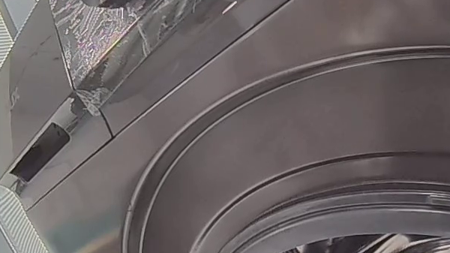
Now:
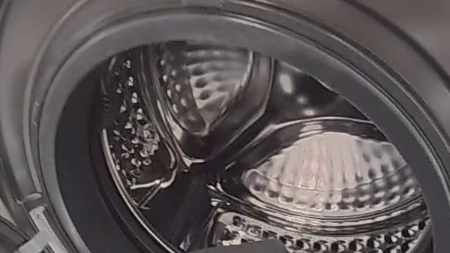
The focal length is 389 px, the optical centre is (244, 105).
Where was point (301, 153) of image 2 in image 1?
out of view
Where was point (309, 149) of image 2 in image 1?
out of view
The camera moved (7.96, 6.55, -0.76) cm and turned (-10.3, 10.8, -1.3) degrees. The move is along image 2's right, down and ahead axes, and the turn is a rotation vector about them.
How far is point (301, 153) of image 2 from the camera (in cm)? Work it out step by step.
In image 1: out of view, so can't triangulate
Estimated depth ≈ 56.5 cm
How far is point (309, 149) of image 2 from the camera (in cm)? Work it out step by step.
In image 1: out of view, so can't triangulate
Estimated depth ≈ 55.9 cm
